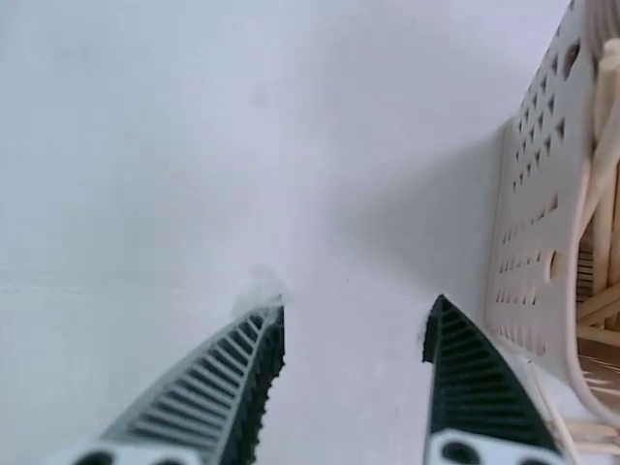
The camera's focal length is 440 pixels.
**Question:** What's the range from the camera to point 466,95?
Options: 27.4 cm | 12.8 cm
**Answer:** 27.4 cm

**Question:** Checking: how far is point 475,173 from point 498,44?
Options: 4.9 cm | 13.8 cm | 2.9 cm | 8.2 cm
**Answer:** 8.2 cm

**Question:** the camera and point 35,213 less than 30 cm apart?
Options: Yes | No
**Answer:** No

